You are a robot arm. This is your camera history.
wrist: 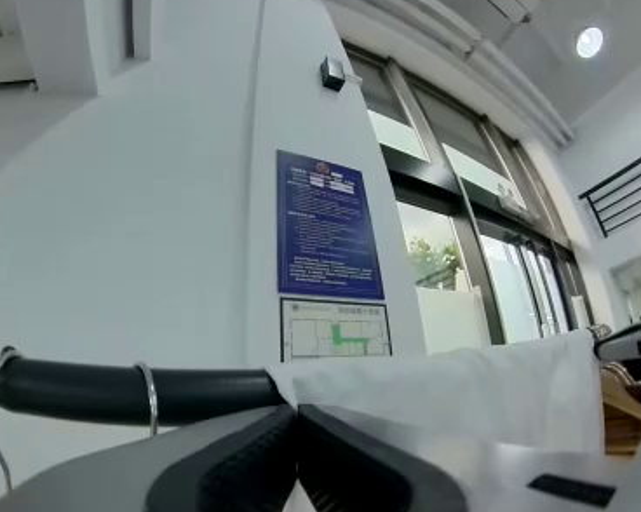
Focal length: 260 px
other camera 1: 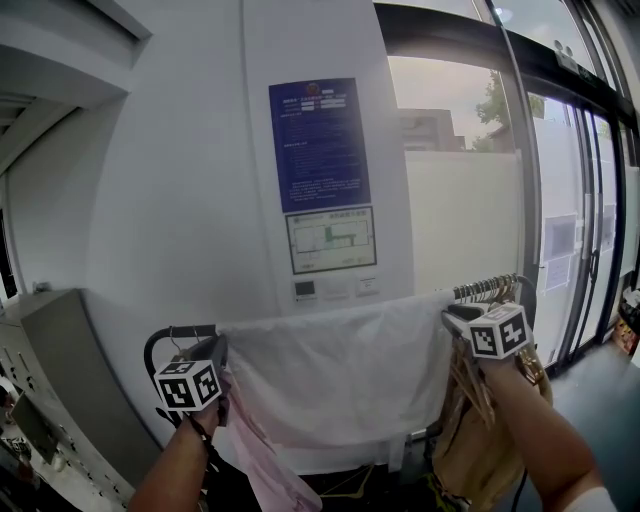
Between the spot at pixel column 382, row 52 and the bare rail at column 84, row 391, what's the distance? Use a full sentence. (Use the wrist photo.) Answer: The Euclidean distance from the spot at pixel column 382, row 52 to the bare rail at column 84, row 391 measures 3.53 meters.
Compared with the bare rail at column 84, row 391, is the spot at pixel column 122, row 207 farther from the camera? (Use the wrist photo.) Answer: Yes
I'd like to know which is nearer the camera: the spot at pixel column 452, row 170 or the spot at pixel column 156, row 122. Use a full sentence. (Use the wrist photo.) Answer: When the spot at pixel column 452, row 170 and the spot at pixel column 156, row 122 are compared by distance to the camera, the closer is the spot at pixel column 156, row 122.
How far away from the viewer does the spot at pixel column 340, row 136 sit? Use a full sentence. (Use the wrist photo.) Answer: The distance from the camera to the spot at pixel column 340, row 136 is 0.95 meters.
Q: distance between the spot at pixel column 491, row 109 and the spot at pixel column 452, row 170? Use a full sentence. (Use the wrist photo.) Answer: The vector from the spot at pixel column 491, row 109 to the spot at pixel column 452, row 170 has a length of 2.65 meters.
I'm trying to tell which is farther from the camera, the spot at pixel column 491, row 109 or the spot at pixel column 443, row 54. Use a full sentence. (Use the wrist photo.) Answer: Seen from the camera, of the spot at pixel column 491, row 109 and the spot at pixel column 443, row 54 the further one is the spot at pixel column 491, row 109.
